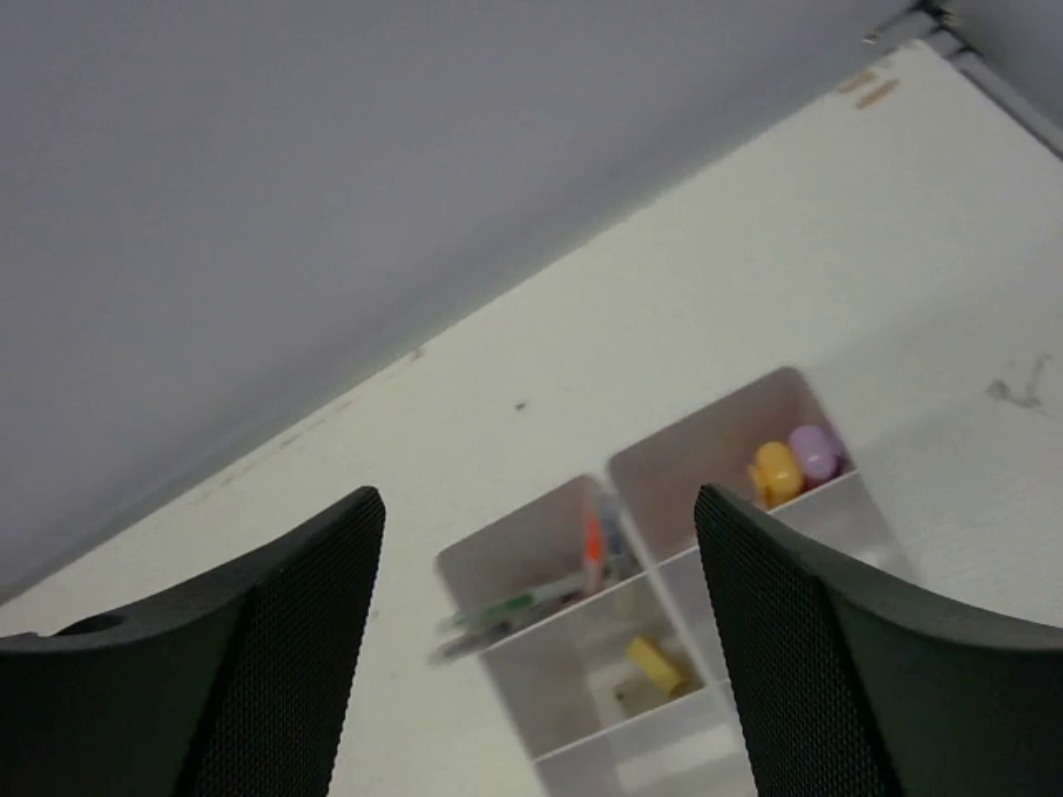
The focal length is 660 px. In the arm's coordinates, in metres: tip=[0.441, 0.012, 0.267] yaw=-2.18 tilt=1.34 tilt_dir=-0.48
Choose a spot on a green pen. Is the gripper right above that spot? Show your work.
Green pen: pixel (519, 606)
Where the gripper would land: (772, 618)
Offset right in the picture ≈ -0.103 m
Offset up in the picture ≈ 0.000 m
Picture right, in the arm's axes = (cos(yaw), sin(yaw)) = (cos(-2.18), sin(-2.18)) = (-0.572, -0.820)
Picture up, in the arm's axes = (-sin(yaw), cos(yaw)) = (0.820, -0.572)
Move = offset right × picture right + offset up × picture up = -0.103 × (-0.572, -0.820) + 0.000 × (0.820, -0.572) = (0.059, 0.084) m
Goal = tip + move = (0.441, 0.012) + (0.059, 0.084) = (0.500, 0.096) m
Distance to move = √(0.059² + 0.084²) = 0.103 m
Lined up (within 0.02 m)? 0.103 ≥ 0.02, so no
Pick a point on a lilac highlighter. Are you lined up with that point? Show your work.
Lilac highlighter: pixel (811, 449)
Where the gripper would land: (772, 618)
Offset right in the picture ≈ 0.046 m
Offset up in the picture ≈ 0.051 m
Picture right, in the arm's axes = (cos(yaw), sin(yaw)) = (cos(-2.18), sin(-2.18)) = (-0.572, -0.820)
Picture up, in the arm's axes = (-sin(yaw), cos(yaw)) = (0.820, -0.572)
Move = offset right × picture right + offset up × picture up = 0.046 × (-0.572, -0.820) + 0.051 × (0.820, -0.572) = (0.016, -0.067) m
Goal = tip + move = (0.441, 0.012) + (0.016, -0.067) = (0.457, -0.055) m
Distance to move = √(0.016² + (-0.067)²) = 0.069 m
Lined up (within 0.02 m)? 0.069 ≥ 0.02, so no
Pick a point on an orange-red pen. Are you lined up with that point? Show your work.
Orange-red pen: pixel (590, 542)
Where the gripper would land: (772, 618)
Offset right in the picture ≈ -0.062 m
Offset up in the picture ≈ 0.028 m
Picture right, in the arm's axes = (cos(yaw), sin(yaw)) = (cos(-2.18), sin(-2.18)) = (-0.572, -0.820)
Picture up, in the arm's axes = (-sin(yaw), cos(yaw)) = (0.820, -0.572)
Move = offset right × picture right + offset up × picture up = -0.062 × (-0.572, -0.820) + 0.028 × (0.820, -0.572) = (0.058, 0.035) m
Goal = tip + move = (0.441, 0.012) + (0.058, 0.035) = (0.499, 0.047) m
Distance to move = √(0.058² + 0.035²) = 0.068 m
Lined up (within 0.02 m)? 0.068 ≥ 0.02, so no
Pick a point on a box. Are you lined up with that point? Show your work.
Box: pixel (472, 567)
Where the gripper would land: (772, 618)
Offset right in the picture ≈ -0.118 m
Offset up in the picture ≈ 0.019 m
Picture right, in the arm's axes = (cos(yaw), sin(yaw)) = (cos(-2.18), sin(-2.18)) = (-0.572, -0.820)
Picture up, in the arm's axes = (-sin(yaw), cos(yaw)) = (0.820, -0.572)
Move = offset right × picture right + offset up × picture up = -0.118 × (-0.572, -0.820) + 0.019 × (0.820, -0.572) = (0.083, 0.086) m
Goal = tip + move = (0.441, 0.012) + (0.083, 0.086) = (0.524, 0.098) m
Distance to move = √(0.083² + 0.086²) = 0.120 m
Lined up (within 0.02 m)? 0.120 ≥ 0.02, so no
